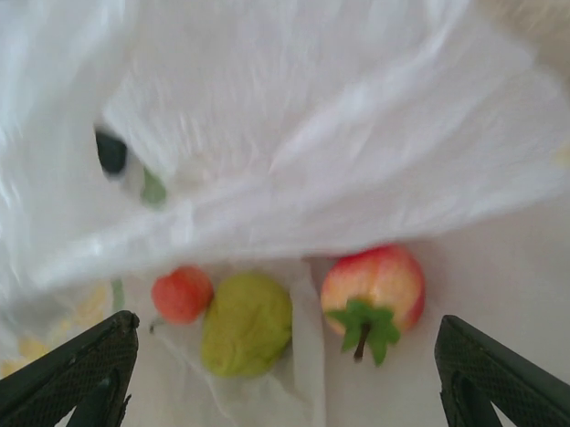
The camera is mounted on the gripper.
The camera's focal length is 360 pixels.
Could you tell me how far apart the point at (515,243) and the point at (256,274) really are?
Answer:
From the point at (515,243) to the point at (256,274) it is 16.9cm.
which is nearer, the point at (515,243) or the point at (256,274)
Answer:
Comparing the point at (515,243) and the point at (256,274), the smaller distance from the camera belongs to the point at (515,243).
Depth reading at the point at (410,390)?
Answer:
From where the picture was taken, the point at (410,390) is about 21.0cm away.
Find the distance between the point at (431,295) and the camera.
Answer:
Judging by eye, the point at (431,295) is 22.9cm from the camera.
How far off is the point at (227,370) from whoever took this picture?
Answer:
The estimated depth of the point at (227,370) from the camera is 23.3cm.
